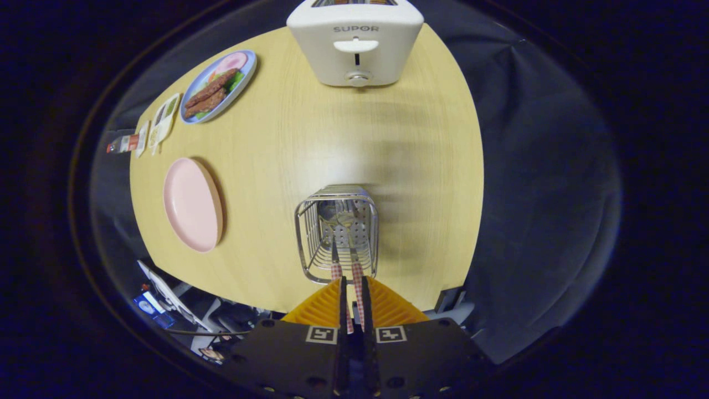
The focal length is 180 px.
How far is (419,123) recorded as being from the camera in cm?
23.7

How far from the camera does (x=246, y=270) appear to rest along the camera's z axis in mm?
300

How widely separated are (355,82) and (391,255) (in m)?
0.312

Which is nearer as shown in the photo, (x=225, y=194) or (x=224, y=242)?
(x=225, y=194)

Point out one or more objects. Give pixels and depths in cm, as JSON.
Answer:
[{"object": "worktop", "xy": [332, 138], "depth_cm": 24.1}]

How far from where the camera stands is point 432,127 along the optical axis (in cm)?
23.9

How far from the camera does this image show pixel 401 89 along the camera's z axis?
220mm

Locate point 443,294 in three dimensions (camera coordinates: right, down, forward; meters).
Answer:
(0.176, 0.221, 0.297)

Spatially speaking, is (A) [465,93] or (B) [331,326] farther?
(A) [465,93]

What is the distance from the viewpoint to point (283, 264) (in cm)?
29.6

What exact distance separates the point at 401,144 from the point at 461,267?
300 mm

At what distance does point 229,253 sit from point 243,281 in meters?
0.088

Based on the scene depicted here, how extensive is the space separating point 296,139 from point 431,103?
223 millimetres

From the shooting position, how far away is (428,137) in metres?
0.244

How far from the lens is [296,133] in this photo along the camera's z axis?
0.774 feet

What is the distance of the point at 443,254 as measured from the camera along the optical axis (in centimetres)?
29.4

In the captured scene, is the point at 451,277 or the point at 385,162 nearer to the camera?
the point at 385,162

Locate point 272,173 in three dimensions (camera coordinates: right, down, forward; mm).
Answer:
(-134, -53, 251)
